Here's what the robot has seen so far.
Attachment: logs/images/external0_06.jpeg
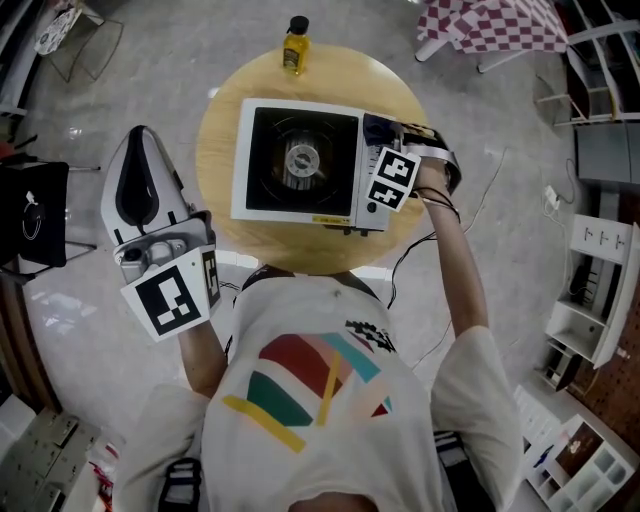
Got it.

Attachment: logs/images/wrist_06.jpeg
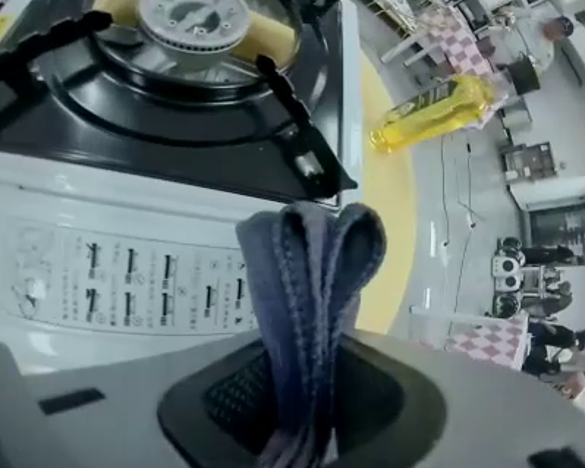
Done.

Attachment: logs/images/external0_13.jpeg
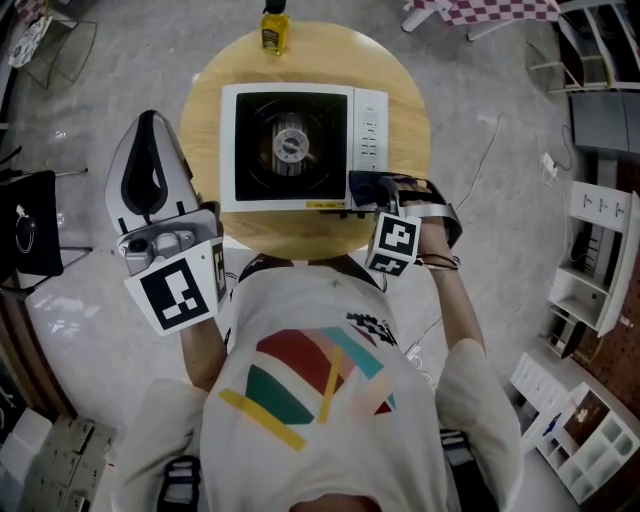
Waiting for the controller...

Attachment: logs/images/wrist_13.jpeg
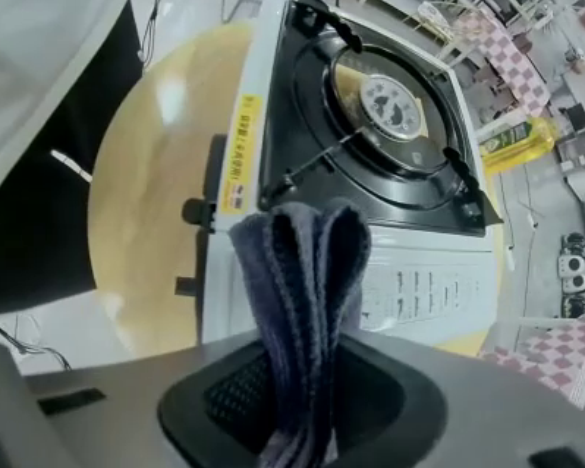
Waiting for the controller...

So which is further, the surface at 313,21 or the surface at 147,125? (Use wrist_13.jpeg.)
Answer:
The surface at 147,125
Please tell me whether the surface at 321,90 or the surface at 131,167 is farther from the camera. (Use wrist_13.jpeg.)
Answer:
The surface at 131,167
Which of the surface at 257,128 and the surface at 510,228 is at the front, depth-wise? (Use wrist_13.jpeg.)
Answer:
The surface at 257,128
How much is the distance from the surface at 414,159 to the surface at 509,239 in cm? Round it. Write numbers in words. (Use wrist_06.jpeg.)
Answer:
Three hundred thirty-one centimetres
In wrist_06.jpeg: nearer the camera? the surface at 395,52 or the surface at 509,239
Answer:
The surface at 395,52
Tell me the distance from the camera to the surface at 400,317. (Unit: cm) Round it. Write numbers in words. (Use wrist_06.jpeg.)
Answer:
One hundred forty-eight centimetres
